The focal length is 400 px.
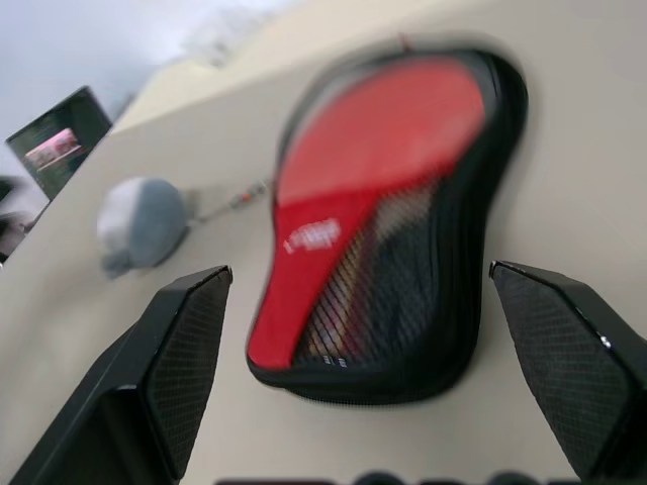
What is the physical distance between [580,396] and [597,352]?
0.033 ft

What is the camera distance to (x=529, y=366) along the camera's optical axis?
8.8 centimetres

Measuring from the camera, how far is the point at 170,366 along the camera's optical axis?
67 millimetres

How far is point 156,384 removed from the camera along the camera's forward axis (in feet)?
0.204

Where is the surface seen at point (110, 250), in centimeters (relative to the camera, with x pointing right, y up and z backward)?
(-16.1, -0.6, -30.8)

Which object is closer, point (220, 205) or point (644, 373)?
point (644, 373)

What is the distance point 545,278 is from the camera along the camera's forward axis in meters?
0.083

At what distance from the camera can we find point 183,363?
7.2 cm

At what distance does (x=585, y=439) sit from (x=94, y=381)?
0.271 ft

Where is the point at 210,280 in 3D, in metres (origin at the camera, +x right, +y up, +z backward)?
(-0.024, -0.009, -0.090)

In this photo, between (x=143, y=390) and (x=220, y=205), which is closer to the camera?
(x=143, y=390)

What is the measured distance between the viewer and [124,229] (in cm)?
30.1

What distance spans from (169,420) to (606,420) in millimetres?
72

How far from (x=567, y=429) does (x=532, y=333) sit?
2.0cm

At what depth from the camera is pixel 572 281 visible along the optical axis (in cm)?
8.0

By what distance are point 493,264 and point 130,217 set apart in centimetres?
27.3

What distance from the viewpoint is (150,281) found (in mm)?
317

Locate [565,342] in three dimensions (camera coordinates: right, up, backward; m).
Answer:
(0.047, -0.019, -0.074)

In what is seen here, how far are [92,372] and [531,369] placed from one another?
0.284 feet

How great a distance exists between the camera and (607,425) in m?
0.064
